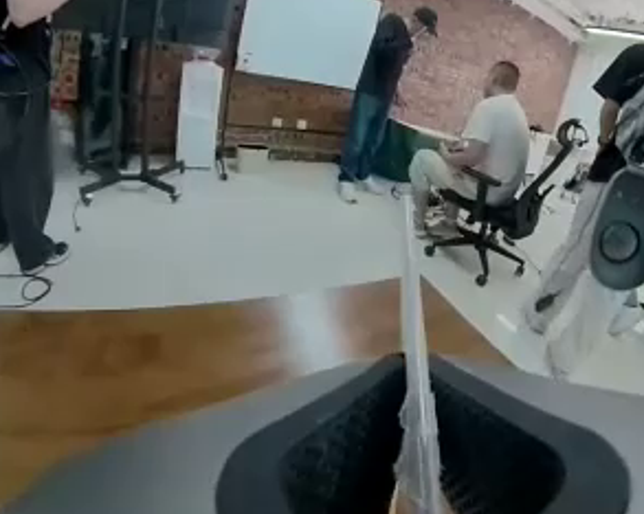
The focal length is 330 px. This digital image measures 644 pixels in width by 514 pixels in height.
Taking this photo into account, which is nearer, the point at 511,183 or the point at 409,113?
the point at 511,183

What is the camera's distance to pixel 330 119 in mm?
3208

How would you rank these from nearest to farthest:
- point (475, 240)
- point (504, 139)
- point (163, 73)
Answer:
point (504, 139), point (475, 240), point (163, 73)

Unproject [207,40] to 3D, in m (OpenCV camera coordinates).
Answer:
(-0.822, -1.357, 1.924)

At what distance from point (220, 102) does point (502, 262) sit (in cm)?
252.2

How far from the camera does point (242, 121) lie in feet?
9.629

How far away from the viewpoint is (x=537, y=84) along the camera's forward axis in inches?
158.47

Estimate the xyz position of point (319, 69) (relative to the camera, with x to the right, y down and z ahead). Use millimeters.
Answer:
(-84, -1632, 2664)

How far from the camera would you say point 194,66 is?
2247 mm

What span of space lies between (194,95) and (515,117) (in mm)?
2269

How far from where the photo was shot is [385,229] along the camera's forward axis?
7.659 feet

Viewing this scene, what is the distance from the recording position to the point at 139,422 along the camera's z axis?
11.60 inches

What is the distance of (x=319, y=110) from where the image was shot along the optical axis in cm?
312.8

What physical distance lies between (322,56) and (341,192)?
48.43 inches

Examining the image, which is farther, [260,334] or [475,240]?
[475,240]

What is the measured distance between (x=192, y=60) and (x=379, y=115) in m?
1.562

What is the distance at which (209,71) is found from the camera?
2295mm

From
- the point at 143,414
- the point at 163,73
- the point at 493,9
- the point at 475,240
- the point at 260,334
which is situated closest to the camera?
the point at 143,414

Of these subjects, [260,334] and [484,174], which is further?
[484,174]

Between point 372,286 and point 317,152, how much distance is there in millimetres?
3046

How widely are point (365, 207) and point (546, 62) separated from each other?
4303mm

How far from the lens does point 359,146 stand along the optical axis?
8.481 ft

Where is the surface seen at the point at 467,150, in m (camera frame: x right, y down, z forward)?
(0.799, -0.589, 1.667)
